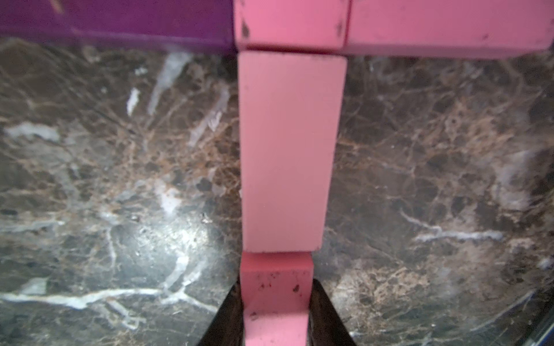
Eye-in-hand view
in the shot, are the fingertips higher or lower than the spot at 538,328 Higher
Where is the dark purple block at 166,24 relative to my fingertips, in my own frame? Left 1.1 inches; up 3.9 inches; back 0.2 inches
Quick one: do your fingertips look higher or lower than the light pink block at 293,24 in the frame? Lower
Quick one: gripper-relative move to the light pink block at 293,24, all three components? Right 0.2 inches; up 3.9 inches; back 0.1 inches
